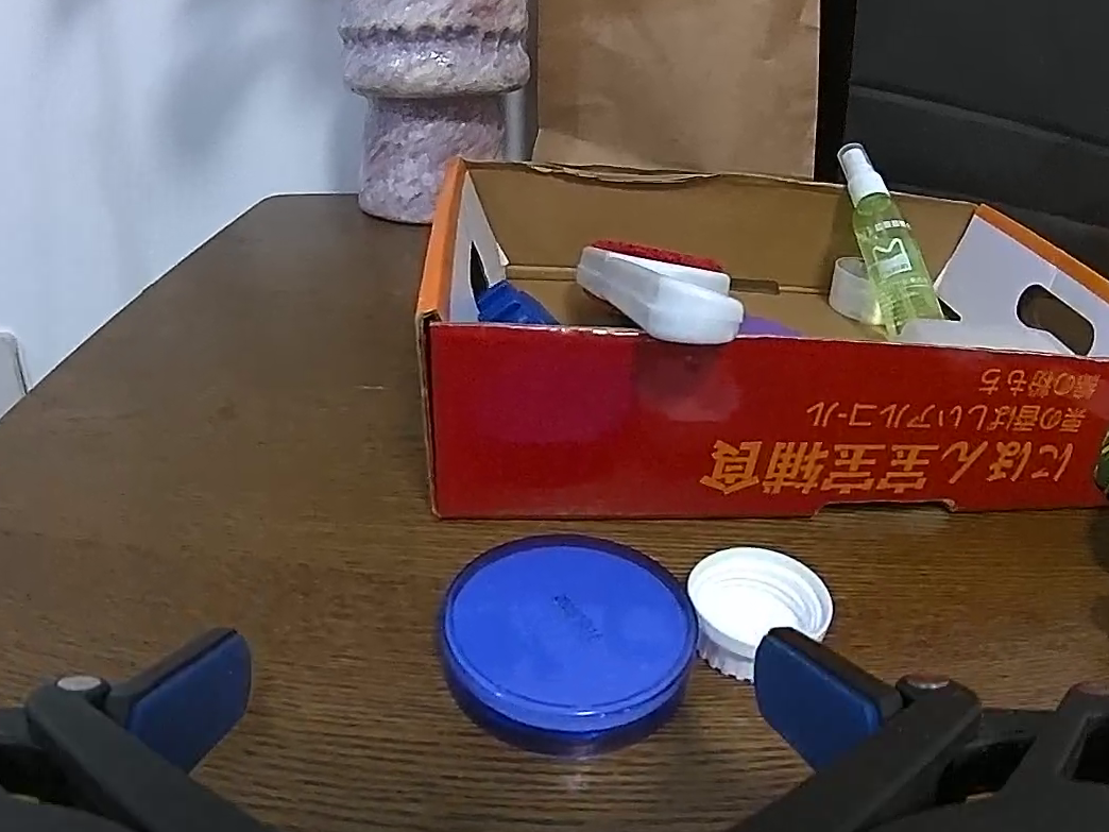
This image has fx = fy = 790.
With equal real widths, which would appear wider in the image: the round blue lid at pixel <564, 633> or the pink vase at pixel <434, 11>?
The round blue lid.
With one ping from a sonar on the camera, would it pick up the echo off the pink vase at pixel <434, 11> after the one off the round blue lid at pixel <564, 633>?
Yes.
